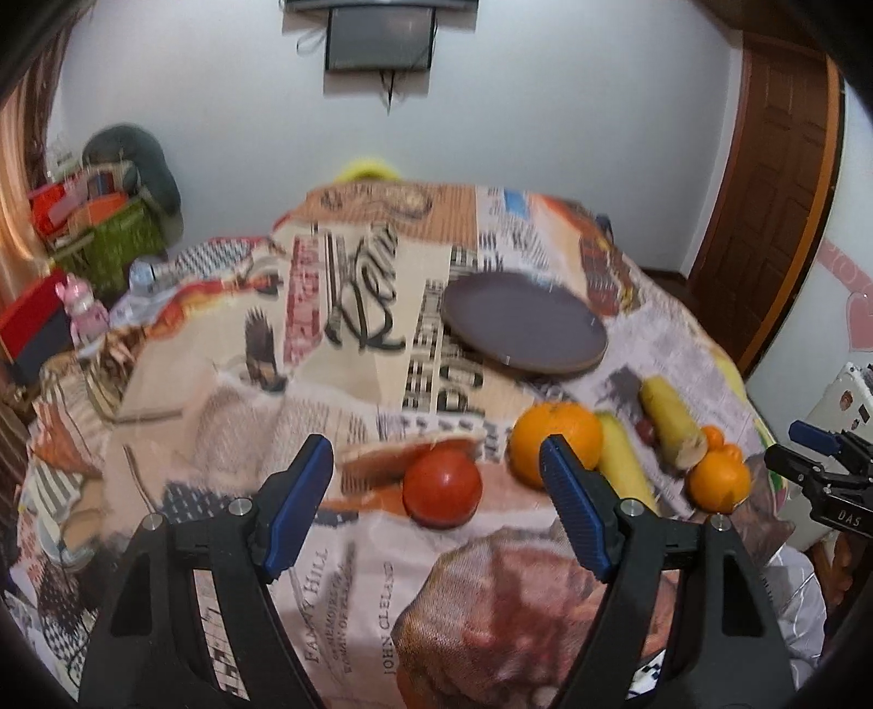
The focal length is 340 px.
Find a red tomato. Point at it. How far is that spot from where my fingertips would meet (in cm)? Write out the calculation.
Where the fingertips would meet: at (436, 438), depth ≈ 13.1 cm
Red tomato: at (443, 483), depth ≈ 18.3 cm
Forward = object depth − fingertip depth = 18.3 − 13.1 = 5.2 cm
Right of the fingertips ≈ 0.4 cm
Down from the fingertips ≈ 4.1 cm
Total distance = √(forward² + right² + down²) = √(5.2² + 0.4² + 4.1²) = 6.6 cm
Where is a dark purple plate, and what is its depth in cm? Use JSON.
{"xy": [532, 326], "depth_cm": 37.0}
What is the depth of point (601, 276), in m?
0.491
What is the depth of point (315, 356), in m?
0.281
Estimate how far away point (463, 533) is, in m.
0.189
